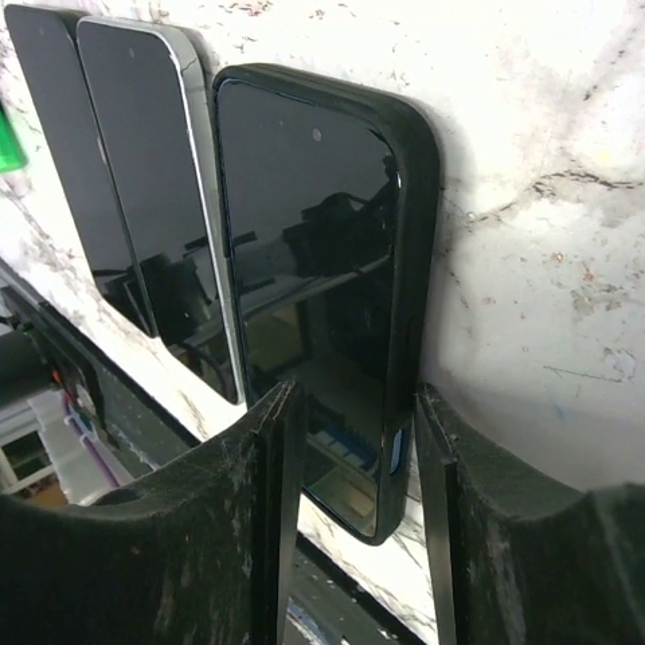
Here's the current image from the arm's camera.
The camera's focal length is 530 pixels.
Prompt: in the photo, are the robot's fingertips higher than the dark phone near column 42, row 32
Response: no

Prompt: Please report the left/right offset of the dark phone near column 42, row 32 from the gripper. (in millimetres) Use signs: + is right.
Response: -125

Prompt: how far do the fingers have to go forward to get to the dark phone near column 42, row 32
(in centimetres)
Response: 13.9

